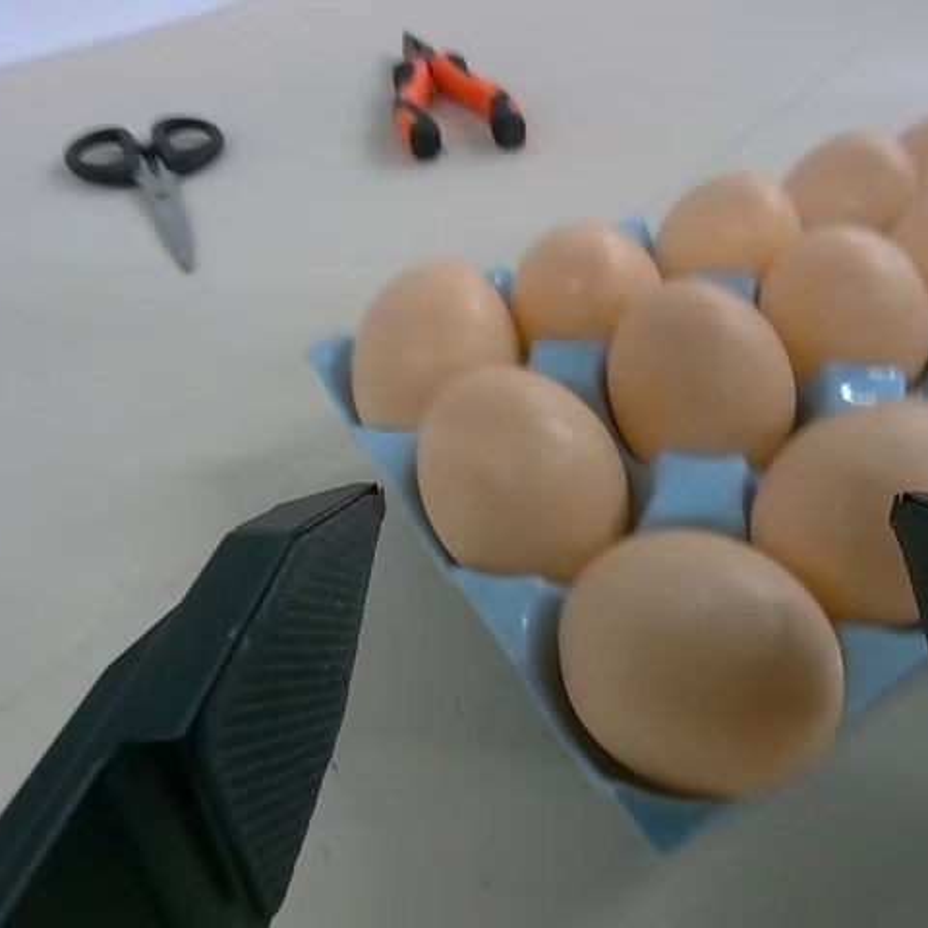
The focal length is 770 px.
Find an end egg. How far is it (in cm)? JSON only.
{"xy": [702, 658], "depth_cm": 10.8}
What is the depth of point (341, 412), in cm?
18.1
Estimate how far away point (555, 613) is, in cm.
13.5
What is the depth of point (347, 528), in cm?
8.8
